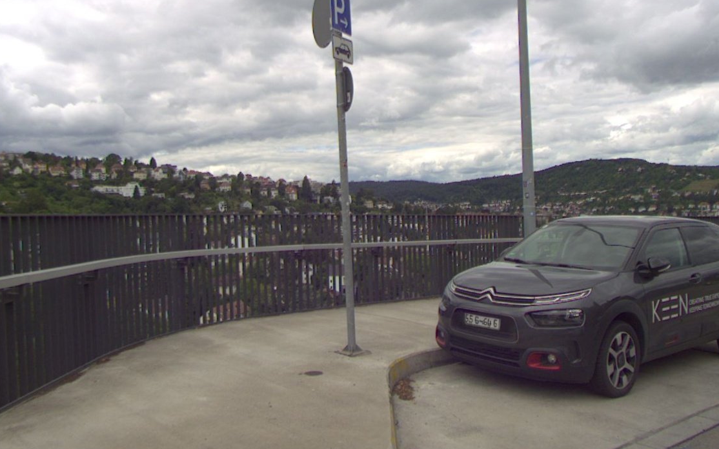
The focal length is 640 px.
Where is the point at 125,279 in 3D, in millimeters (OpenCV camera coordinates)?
(-2324, 526, 6219)

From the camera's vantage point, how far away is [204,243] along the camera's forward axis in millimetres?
7482

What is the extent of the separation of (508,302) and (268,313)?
12.2 feet

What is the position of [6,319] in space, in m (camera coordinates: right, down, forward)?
(-2.45, 0.63, 4.28)

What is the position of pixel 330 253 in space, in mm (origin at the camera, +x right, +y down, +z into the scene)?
(-424, 400, 9073)

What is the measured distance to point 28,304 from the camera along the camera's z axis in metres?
4.59

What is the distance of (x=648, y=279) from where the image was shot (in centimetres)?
584

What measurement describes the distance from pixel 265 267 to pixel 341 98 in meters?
3.07

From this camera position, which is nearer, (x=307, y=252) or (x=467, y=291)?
(x=467, y=291)

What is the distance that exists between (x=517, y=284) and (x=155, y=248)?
145 inches

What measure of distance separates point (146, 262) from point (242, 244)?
4.93 feet

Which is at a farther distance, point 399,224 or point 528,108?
point 528,108

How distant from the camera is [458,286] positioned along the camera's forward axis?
6.33m

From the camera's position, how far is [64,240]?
17.0 feet

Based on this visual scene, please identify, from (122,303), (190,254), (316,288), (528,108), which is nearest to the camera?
(122,303)

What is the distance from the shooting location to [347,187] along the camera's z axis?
6153 mm

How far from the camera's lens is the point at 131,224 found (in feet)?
20.9

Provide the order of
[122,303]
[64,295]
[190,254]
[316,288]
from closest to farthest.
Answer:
1. [64,295]
2. [122,303]
3. [190,254]
4. [316,288]

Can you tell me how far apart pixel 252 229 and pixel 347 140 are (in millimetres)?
2497

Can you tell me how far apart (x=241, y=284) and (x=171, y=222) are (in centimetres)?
139

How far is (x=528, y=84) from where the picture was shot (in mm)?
12321

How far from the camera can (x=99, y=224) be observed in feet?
19.0

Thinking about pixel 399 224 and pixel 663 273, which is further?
pixel 399 224
